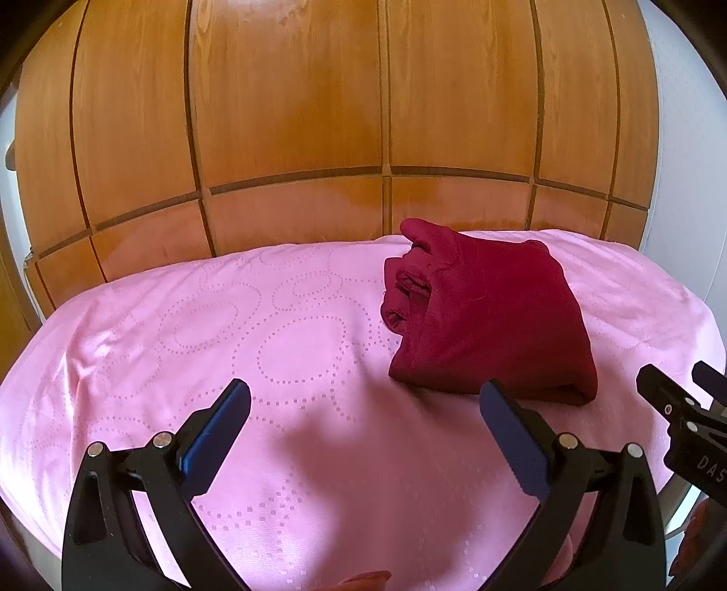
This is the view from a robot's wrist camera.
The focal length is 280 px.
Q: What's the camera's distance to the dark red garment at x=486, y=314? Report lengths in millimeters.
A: roughly 238 mm
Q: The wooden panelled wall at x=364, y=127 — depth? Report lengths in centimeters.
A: roughly 45.7 cm
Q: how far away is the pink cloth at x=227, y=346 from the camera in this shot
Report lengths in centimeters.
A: roughly 29.0 cm
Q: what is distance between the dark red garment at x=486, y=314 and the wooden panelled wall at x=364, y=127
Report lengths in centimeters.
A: roughly 42.2 cm
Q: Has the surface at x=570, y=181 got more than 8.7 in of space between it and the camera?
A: yes
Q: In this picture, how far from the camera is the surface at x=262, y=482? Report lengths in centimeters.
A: roughly 16.0 cm
